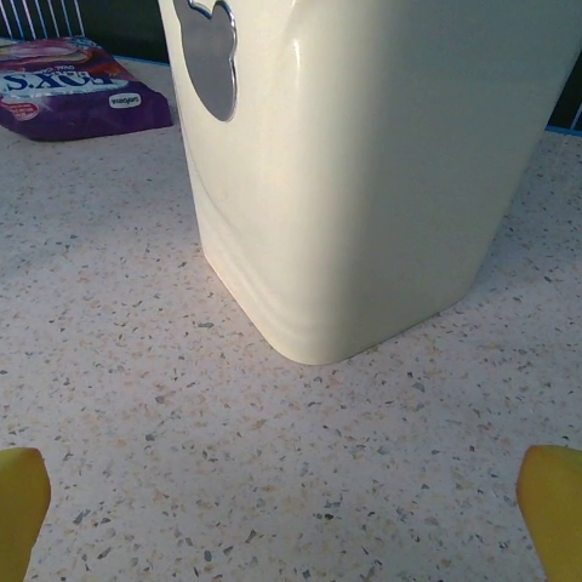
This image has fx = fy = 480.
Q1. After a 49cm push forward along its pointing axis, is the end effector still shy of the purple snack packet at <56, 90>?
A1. No.

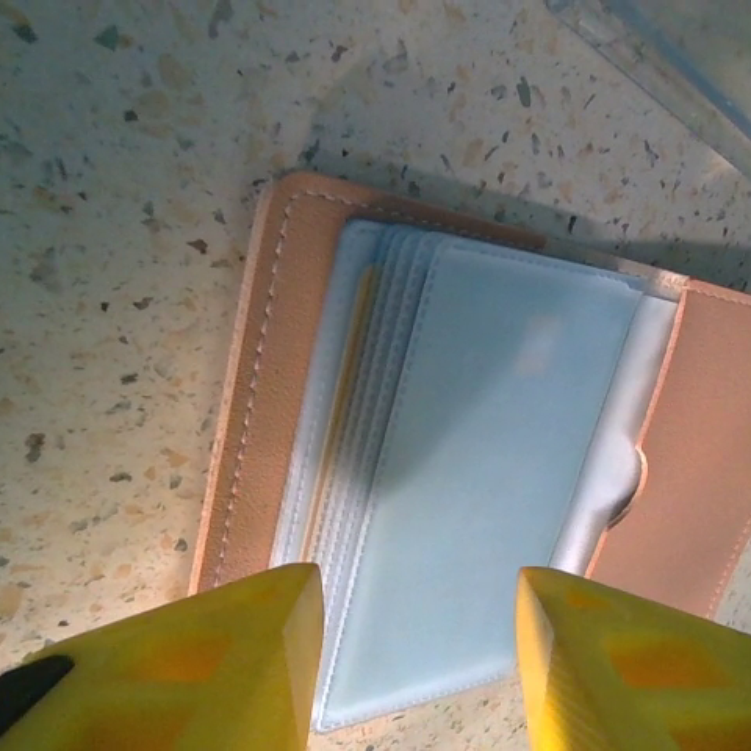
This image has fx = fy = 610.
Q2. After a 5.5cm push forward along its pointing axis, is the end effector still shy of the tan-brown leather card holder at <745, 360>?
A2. Yes.

